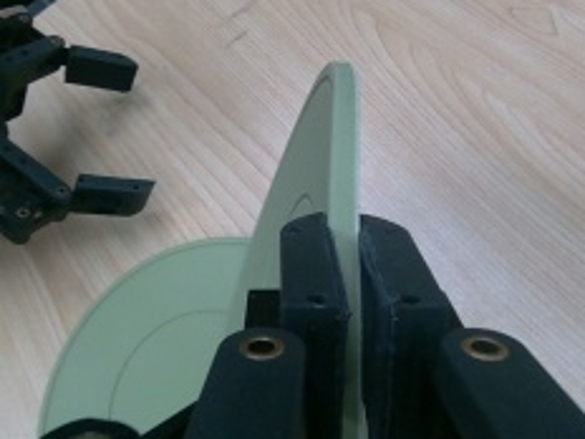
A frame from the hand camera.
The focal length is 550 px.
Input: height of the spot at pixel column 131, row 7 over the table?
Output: ~0.0cm
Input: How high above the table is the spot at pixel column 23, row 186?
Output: ~5.8cm
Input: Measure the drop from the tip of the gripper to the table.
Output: ~13.3cm
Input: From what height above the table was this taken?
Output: ~23.4cm
